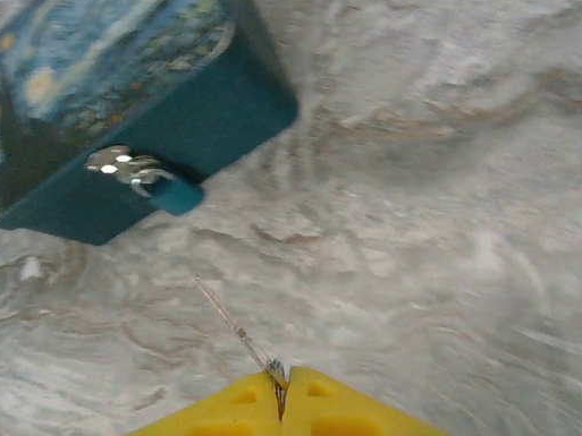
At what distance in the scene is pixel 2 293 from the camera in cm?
32.4

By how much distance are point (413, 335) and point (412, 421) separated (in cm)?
13.0

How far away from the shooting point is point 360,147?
0.743ft

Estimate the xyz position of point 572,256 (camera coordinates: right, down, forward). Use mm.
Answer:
(110, 15, 175)

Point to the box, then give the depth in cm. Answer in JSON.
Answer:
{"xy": [138, 58], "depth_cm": 20.2}

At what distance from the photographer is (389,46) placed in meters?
0.23

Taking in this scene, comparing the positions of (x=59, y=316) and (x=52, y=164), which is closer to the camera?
(x=52, y=164)

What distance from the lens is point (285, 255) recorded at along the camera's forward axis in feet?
0.75

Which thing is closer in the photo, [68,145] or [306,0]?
[68,145]

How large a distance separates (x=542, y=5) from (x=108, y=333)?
290 mm

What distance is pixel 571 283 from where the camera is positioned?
0.17m

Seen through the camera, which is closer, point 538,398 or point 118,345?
point 538,398

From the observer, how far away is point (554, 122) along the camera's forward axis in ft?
0.62

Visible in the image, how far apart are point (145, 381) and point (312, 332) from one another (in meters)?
0.11

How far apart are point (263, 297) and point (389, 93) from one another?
0.401ft

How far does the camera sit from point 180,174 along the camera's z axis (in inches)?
9.68

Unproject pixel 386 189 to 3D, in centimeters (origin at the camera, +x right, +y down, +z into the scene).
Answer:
(4.6, -1.4, 21.5)

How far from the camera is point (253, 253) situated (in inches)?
9.37

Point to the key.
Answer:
[241, 335]
